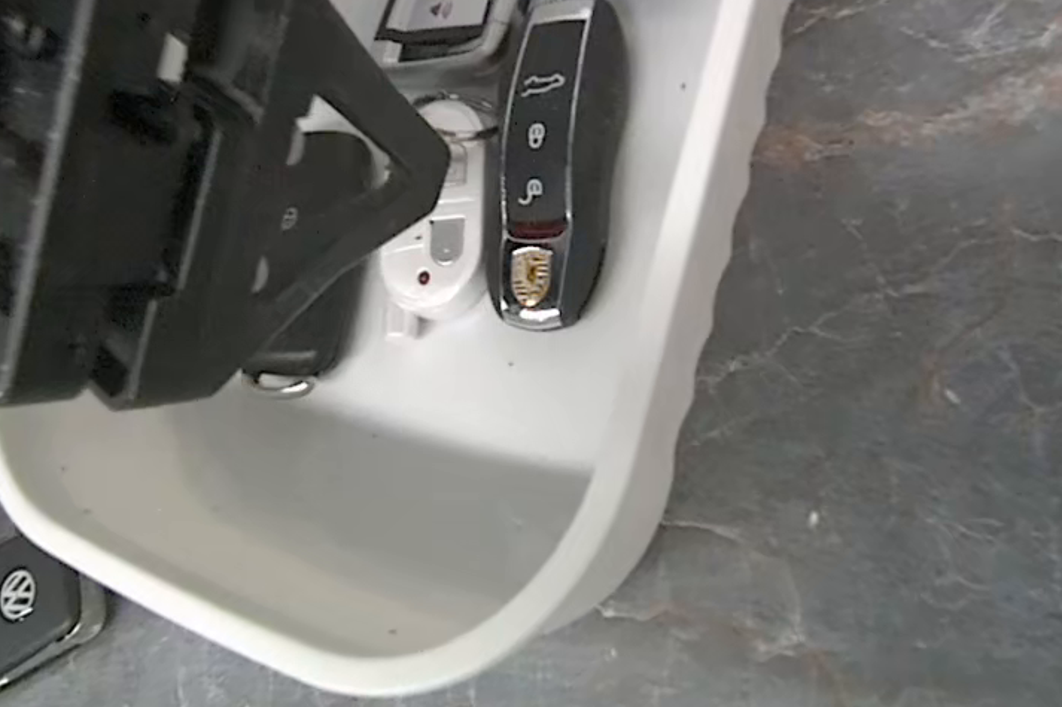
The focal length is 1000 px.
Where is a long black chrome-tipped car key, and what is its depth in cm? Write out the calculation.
Location: (563, 109)
Endpoints: (501, 147), (614, 164)
Size in pixels = sqrt((614 - 501)^2 + (164 - 147)^2) = 114 px
True size ≈ 2.7 cm
Depth = focal length * true size / size in pixels = 1000 * 2.7 / 114 = 23.7 cm
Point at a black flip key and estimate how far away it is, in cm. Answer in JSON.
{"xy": [18, 605], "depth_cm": 27.1}
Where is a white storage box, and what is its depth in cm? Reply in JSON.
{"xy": [385, 524], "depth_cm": 24.6}
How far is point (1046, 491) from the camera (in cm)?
18.8
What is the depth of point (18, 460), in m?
0.223
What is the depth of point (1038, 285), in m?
0.200
